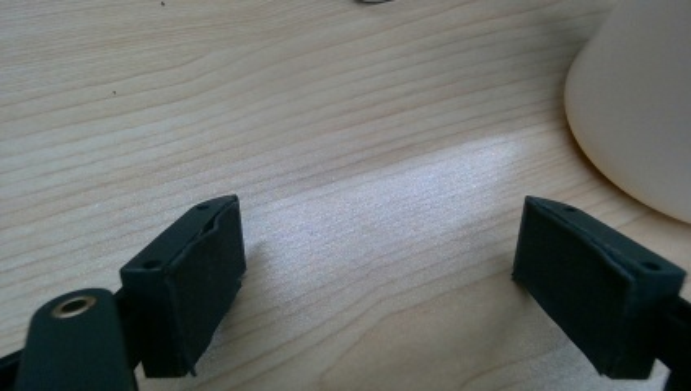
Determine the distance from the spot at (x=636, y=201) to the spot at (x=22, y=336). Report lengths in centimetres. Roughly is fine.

Around 18 centimetres.

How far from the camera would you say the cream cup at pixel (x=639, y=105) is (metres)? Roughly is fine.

The depth is 0.10 metres.

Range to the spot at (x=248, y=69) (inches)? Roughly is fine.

Roughly 6 inches from the viewpoint.

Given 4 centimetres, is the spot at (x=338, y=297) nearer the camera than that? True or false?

false

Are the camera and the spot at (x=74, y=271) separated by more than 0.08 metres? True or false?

true

